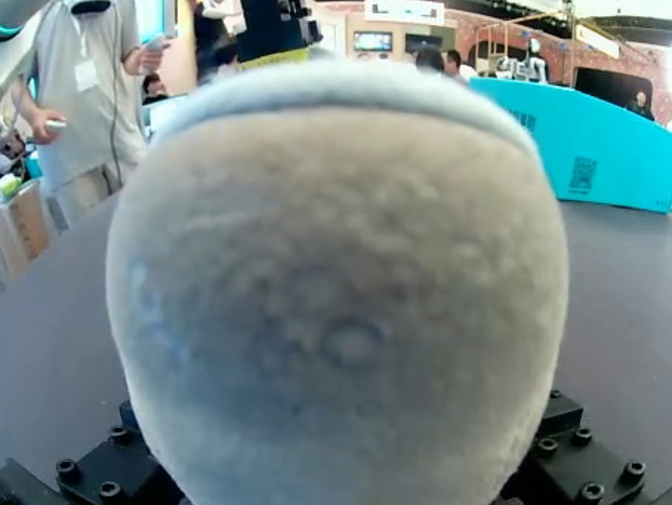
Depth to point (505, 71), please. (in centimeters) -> 379.8 centimeters.
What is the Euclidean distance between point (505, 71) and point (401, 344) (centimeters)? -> 543.2 centimeters.
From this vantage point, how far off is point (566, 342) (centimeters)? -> 13.6 centimeters.
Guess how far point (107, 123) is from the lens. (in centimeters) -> 67.9 centimeters.
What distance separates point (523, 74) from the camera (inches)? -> 134.3 inches.
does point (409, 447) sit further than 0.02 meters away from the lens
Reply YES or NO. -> YES.
